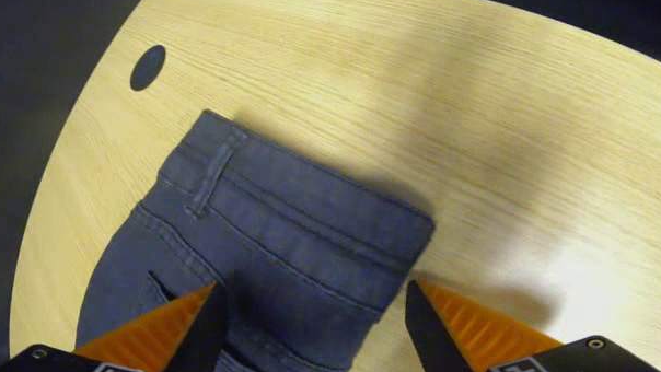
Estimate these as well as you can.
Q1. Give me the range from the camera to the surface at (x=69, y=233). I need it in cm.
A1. 28.3 cm

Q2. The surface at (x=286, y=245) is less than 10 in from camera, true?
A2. Yes

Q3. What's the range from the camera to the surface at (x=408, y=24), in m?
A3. 0.190 m

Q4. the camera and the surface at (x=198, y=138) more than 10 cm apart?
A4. Yes

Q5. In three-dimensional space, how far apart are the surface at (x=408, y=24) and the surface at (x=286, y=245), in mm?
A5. 162 mm

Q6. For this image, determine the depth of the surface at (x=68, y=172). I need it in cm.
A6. 30.2 cm

